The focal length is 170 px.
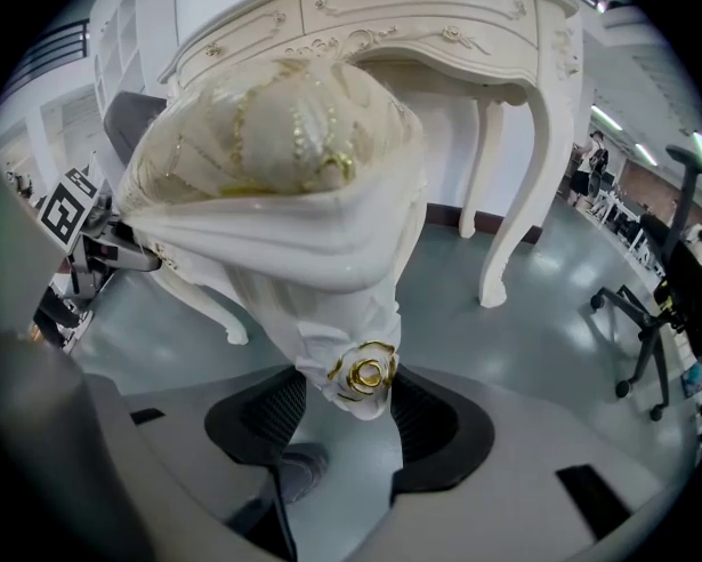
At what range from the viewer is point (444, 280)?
525 mm

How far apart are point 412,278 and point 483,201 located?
20.15 inches

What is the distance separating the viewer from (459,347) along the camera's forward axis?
37.5cm

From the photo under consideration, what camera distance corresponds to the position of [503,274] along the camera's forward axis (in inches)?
19.71

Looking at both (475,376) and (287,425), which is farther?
(475,376)

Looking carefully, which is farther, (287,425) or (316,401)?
(316,401)

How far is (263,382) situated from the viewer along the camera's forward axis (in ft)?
0.222

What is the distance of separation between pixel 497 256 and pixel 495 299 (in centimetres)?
13.5

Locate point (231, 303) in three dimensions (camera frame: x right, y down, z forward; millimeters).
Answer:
(-404, 75, 515)

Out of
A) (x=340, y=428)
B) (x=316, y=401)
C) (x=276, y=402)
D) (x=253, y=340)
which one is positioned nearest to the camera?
(x=276, y=402)

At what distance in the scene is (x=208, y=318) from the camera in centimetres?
48.4

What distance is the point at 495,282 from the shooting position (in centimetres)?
38.4

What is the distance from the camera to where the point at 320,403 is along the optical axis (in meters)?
0.318

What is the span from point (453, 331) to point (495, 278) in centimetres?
18.5

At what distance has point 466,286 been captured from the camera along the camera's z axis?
1.634 feet

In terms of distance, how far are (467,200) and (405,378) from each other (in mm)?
752

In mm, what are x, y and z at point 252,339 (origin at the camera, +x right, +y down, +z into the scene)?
(-268, 161, 424)

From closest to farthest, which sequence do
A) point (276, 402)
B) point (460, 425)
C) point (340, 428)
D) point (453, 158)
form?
point (460, 425), point (276, 402), point (340, 428), point (453, 158)

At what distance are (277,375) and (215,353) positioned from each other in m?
0.506

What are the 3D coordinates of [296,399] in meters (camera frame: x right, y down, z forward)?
(-0.030, 0.064, 0.082)

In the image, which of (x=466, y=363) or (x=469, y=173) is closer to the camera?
(x=466, y=363)

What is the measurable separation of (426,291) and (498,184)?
585 mm

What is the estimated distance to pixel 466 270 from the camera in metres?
0.544
